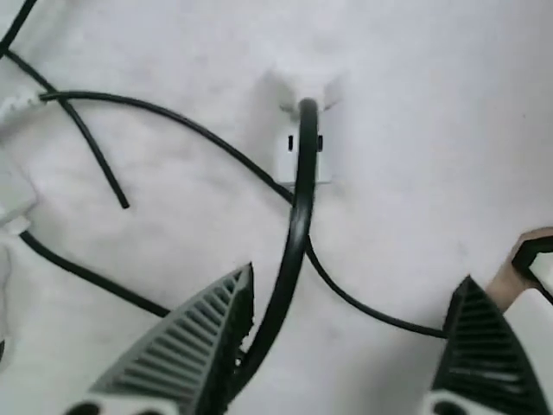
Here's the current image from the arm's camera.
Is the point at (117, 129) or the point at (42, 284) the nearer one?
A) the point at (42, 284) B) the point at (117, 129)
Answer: B)
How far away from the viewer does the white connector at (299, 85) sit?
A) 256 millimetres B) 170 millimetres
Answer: B)
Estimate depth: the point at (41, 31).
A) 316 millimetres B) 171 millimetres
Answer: B)
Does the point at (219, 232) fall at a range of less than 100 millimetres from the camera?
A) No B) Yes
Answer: A)
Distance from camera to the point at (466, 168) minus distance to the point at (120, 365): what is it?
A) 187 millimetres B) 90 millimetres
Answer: B)
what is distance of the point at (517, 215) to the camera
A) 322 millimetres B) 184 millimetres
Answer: B)
